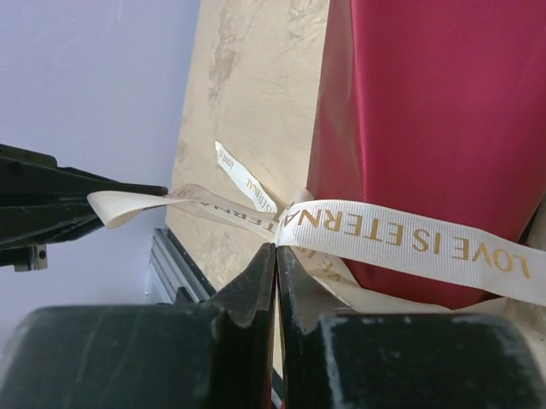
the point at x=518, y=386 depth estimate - 3 cm
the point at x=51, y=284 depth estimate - 63 cm
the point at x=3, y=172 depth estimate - 17 cm
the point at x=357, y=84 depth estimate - 13 cm
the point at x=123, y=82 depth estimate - 57 cm
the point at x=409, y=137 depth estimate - 13 cm
